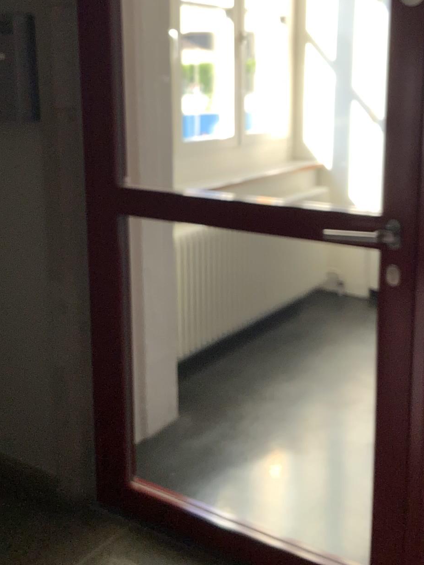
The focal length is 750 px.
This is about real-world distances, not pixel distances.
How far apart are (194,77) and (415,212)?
8.10ft

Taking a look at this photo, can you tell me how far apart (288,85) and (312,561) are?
3333mm

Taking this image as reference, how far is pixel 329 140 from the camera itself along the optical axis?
4.73 m

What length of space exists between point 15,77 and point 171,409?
1576mm

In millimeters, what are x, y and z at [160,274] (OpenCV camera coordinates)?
(-202, -31, 2945)

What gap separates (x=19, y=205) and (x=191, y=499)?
3.69ft

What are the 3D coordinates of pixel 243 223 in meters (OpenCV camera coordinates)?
(0.09, -0.16, 2.01)

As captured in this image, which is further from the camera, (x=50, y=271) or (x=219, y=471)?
(x=219, y=471)

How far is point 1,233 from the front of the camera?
2.57 m

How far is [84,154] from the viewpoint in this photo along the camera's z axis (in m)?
2.29

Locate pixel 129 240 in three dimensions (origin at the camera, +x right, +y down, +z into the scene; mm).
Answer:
(-296, -152, 2682)

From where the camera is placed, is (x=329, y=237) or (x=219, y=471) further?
(x=219, y=471)

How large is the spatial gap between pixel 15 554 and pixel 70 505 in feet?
0.92

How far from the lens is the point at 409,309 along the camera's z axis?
1806 mm

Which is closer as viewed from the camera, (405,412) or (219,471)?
(405,412)

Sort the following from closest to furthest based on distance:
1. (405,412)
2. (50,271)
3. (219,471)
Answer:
(405,412), (50,271), (219,471)

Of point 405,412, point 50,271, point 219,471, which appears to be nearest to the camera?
point 405,412

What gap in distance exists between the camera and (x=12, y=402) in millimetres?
2741

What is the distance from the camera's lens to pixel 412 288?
1787 millimetres

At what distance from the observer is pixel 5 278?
8.57 feet

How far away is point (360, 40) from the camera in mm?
4437

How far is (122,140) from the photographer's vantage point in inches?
90.1

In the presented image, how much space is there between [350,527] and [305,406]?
0.93 metres
